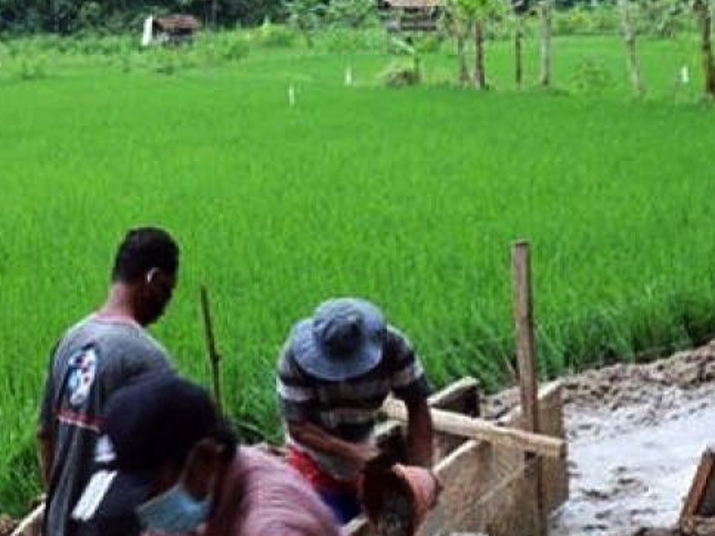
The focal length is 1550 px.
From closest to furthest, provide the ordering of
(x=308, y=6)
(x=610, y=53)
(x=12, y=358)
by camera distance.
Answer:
(x=12, y=358)
(x=610, y=53)
(x=308, y=6)

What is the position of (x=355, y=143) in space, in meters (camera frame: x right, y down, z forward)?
(-0.02, -1.06, 13.37)

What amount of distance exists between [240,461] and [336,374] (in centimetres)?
149

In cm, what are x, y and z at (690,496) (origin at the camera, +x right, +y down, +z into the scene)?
(113, 78, 522)

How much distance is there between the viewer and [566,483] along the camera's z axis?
18.6 ft

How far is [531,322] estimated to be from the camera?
485 cm

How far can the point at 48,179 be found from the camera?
11.6 metres

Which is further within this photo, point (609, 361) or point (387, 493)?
point (609, 361)

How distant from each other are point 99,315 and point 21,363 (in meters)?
2.91

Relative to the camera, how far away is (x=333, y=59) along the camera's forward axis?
2618 centimetres

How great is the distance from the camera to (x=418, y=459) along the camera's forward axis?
13.0ft

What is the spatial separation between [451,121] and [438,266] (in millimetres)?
7393

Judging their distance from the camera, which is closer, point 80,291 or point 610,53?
point 80,291

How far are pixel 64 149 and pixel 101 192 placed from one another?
114 inches

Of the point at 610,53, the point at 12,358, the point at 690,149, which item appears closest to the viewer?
the point at 12,358

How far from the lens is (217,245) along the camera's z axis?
28.2 feet

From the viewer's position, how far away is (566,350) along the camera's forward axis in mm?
7290

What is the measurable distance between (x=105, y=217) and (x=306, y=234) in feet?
5.21

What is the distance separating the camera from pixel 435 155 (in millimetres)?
12386

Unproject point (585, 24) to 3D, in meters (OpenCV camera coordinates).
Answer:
(4.85, -5.16, 33.21)

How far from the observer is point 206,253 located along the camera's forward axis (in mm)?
8391

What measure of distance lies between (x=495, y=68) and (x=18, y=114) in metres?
9.79

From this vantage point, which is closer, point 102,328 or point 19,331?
point 102,328
